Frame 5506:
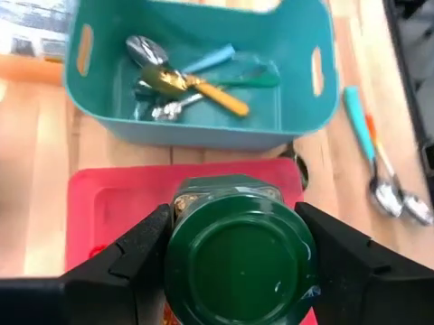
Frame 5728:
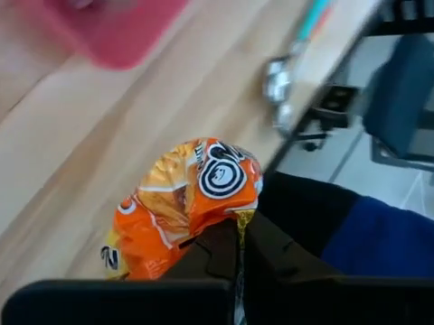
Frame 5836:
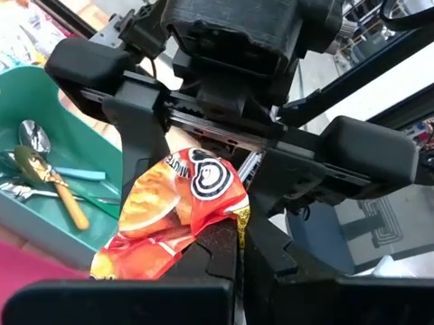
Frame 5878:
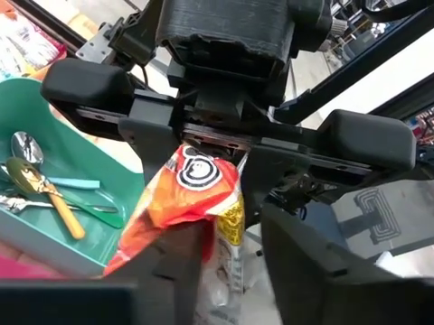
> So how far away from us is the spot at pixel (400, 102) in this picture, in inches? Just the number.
166.3
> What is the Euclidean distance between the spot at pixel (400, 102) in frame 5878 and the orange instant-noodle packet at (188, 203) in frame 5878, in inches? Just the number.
195.1
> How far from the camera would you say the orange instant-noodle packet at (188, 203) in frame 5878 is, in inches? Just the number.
3.5
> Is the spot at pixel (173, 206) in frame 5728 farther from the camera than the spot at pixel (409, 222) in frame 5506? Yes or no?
no
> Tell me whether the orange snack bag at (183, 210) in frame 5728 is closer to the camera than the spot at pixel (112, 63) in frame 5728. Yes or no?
yes
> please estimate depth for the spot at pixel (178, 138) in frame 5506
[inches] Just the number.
12.7
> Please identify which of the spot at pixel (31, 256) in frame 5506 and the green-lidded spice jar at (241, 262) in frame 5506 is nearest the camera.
green-lidded spice jar at (241, 262) in frame 5506
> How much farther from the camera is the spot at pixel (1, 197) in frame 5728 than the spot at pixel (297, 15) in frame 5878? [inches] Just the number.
3.2
